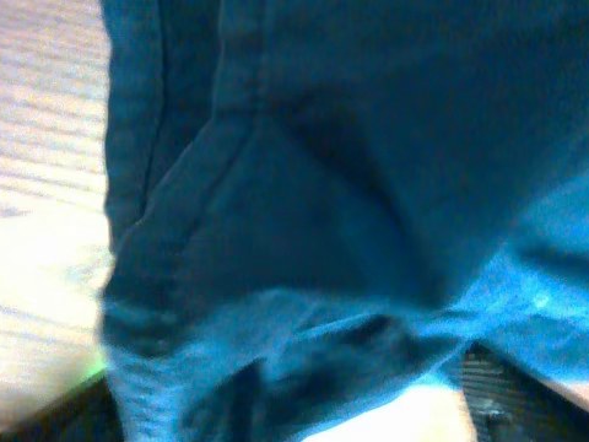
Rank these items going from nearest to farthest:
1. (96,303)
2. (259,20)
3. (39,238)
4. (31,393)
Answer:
(259,20) < (39,238) < (96,303) < (31,393)

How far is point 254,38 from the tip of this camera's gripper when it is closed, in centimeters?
8.6

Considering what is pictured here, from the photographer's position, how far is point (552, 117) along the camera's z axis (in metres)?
0.111

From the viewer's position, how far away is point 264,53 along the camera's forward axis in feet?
0.363

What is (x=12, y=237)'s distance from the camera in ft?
0.554

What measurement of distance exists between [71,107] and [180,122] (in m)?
0.038

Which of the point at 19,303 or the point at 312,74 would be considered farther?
the point at 19,303

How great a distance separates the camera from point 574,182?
4.84 inches

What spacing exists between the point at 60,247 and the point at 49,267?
15 mm

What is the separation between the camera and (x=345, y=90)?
11.1cm

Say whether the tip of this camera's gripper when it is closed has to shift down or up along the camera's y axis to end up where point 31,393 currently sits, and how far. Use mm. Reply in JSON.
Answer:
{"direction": "down", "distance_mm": 69}

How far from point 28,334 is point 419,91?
218 millimetres

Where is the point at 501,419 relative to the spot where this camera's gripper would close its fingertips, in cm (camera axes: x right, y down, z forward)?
(3.8, 0.7, -1.7)

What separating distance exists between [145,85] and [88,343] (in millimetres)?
148

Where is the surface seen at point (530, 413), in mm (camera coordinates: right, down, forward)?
(41, 33, 66)

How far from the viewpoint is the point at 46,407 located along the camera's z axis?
0.252 meters

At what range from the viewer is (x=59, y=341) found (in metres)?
0.211

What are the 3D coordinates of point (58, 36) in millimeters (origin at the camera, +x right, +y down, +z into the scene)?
(-70, -55, 121)

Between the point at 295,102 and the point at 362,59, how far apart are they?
0.022 m

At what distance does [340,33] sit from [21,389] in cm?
26.4

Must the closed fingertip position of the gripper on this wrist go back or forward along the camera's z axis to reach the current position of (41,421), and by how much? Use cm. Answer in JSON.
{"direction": "back", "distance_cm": 3.5}

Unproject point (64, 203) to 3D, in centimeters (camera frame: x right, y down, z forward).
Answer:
(-8.9, -0.7, 15.8)

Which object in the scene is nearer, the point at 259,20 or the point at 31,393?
the point at 259,20

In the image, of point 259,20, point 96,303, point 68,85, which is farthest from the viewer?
point 96,303

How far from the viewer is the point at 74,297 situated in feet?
0.624

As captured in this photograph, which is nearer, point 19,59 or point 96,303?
point 19,59

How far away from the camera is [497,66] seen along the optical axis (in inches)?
4.26
